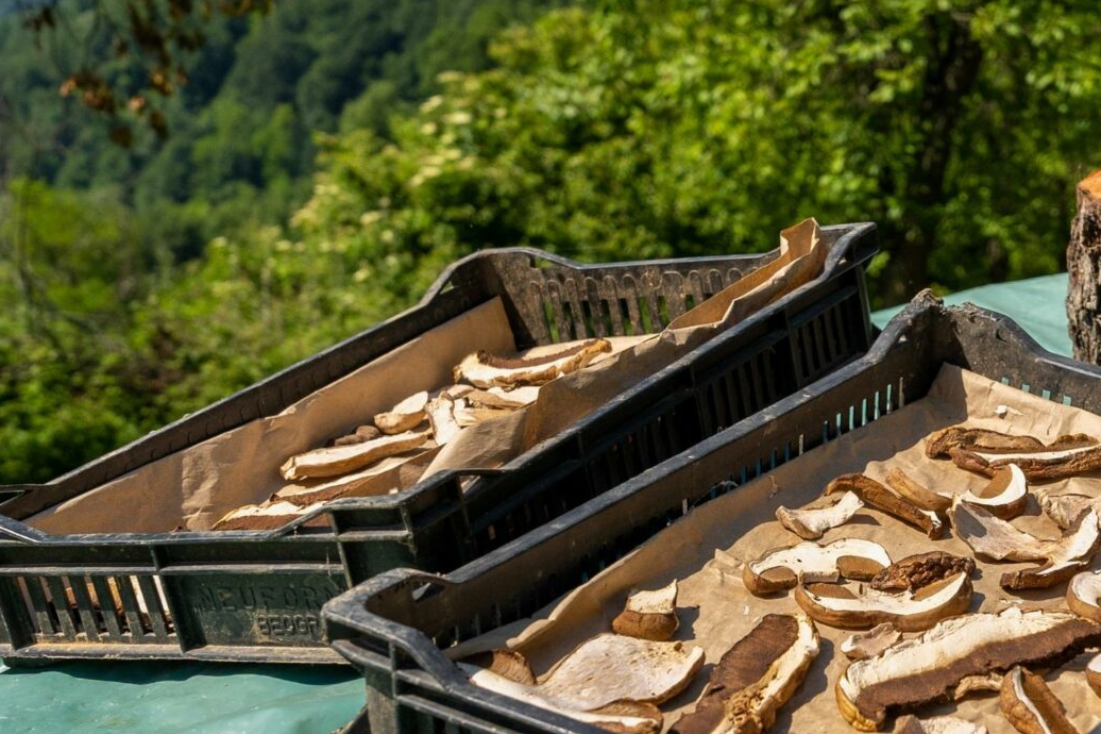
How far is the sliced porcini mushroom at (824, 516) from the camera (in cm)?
264.1
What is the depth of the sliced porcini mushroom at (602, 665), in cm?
221.7
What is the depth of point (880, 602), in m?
2.367
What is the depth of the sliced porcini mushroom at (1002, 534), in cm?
258.8
